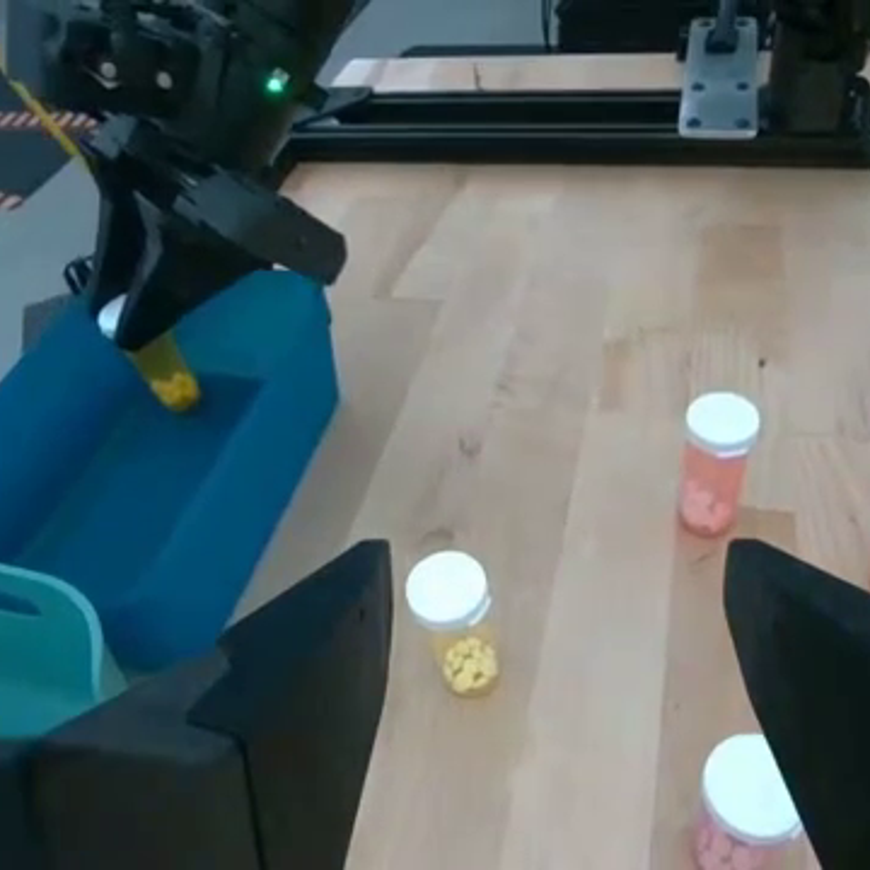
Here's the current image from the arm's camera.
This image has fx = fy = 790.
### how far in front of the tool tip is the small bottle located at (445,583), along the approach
4.9 in

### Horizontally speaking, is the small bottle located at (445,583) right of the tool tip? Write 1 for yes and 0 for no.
0

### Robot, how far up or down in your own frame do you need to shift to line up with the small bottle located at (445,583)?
down: 2.9 in

